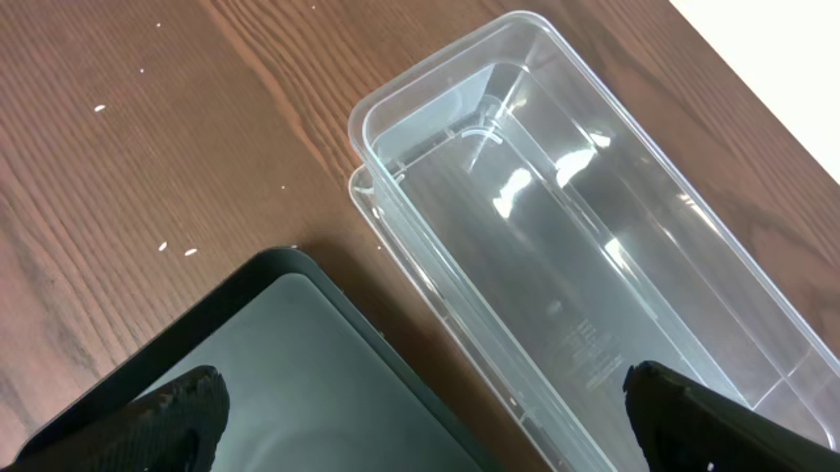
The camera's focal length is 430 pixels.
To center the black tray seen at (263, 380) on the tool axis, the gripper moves 4.0 in to the left and 5.1 in down.
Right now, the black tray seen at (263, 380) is 8.3 in from the gripper tips.
